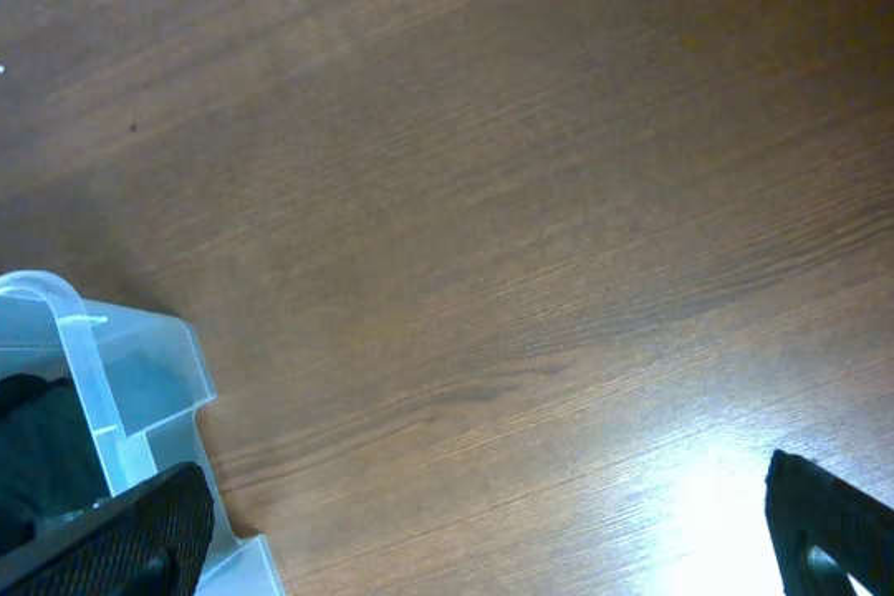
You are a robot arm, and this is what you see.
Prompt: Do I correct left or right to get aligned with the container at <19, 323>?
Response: left

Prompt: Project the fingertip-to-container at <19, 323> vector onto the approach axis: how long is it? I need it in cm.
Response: 19.8 cm

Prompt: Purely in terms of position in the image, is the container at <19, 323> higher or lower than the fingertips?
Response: higher

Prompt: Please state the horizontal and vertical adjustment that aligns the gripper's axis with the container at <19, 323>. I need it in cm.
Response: left: 25.9 cm and down: 7.1 cm

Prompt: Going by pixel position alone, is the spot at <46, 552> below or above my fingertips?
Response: below

